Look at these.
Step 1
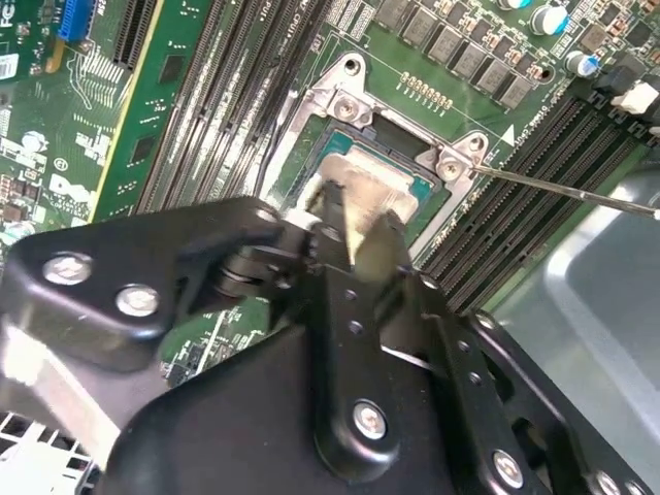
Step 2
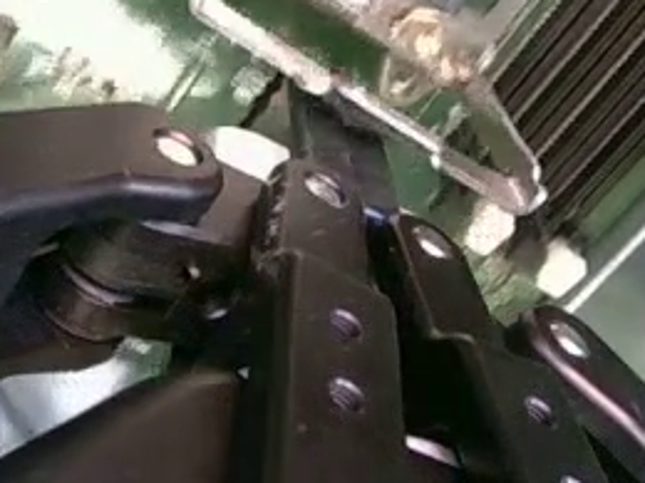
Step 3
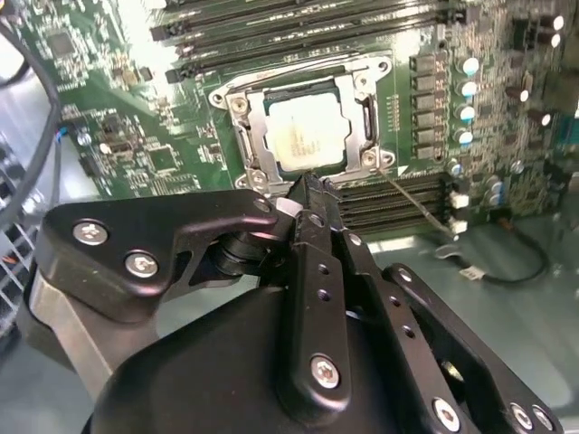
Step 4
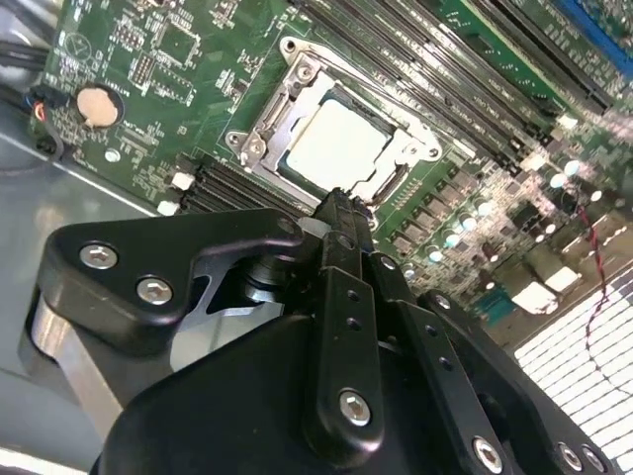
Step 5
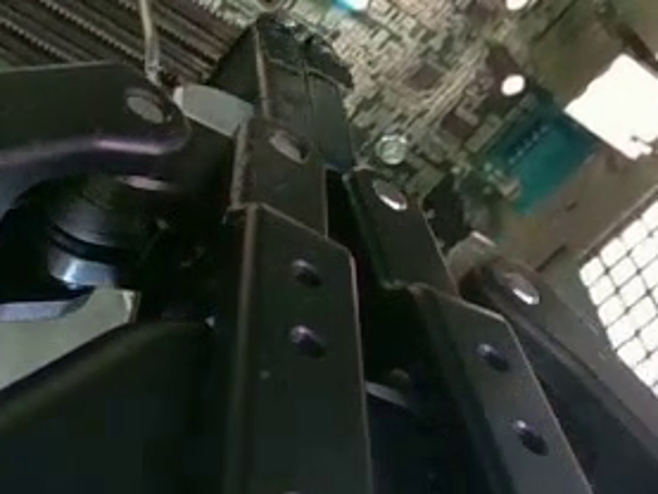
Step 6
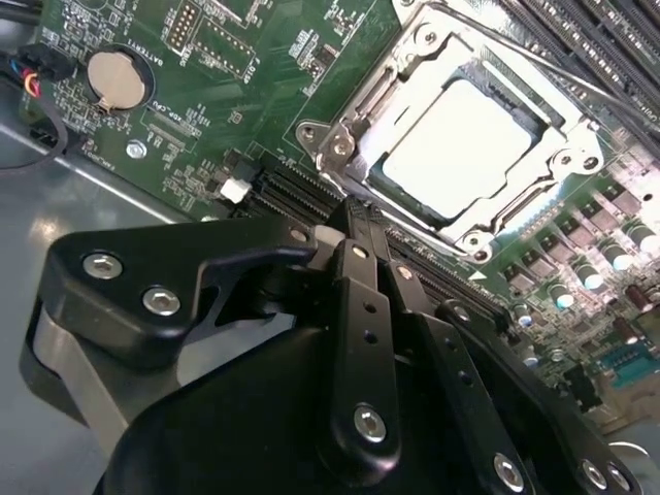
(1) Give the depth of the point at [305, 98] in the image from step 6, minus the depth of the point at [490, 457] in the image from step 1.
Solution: 82 mm
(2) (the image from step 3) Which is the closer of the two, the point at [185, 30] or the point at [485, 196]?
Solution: The point at [185, 30]
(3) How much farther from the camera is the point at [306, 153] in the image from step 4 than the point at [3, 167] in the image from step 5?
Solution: 120 mm
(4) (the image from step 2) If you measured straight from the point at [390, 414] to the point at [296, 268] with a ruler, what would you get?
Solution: 20 mm
